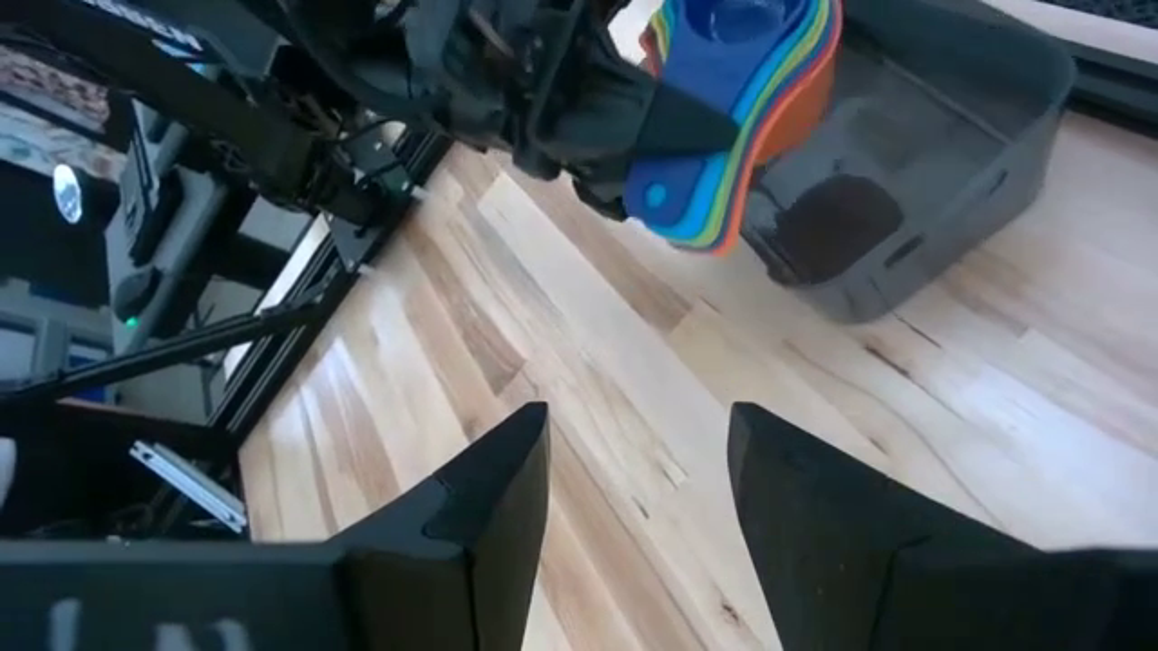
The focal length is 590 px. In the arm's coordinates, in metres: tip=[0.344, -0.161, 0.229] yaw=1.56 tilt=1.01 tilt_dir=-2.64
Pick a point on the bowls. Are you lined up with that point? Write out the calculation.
Bowls: pixel (760, 75)
Spot straight below the gripper: (918, 553)
Offset right in the image ≈ 0.011 m, after correcting for the viewing angle (in raw pixels, the point is left of the landing spot)
Offset up in the image ≈ 0.166 m
Image right, in the arm's axes = (cos(yaw), sin(yaw)) = (cos(1.56), sin(1.56)) = (0.011, 1.000)
Image up, in the arm's axes = (-sin(yaw), cos(yaw)) = (-1.000, 0.011)
Move = offset right · image right + offset up · image up = 0.011 · (0.011, 1.000) + 0.166 · (-1.000, 0.011) = (-0.166, 0.013) m
New position = tip + move = (0.344, -0.161) + (-0.166, 0.013) = (0.178, -0.148) m
Length of the move = √((-0.166)² + 0.013²) = 0.167 m
Lined up (within 0.02 m)? 0.167 ≥ 0.02, so no
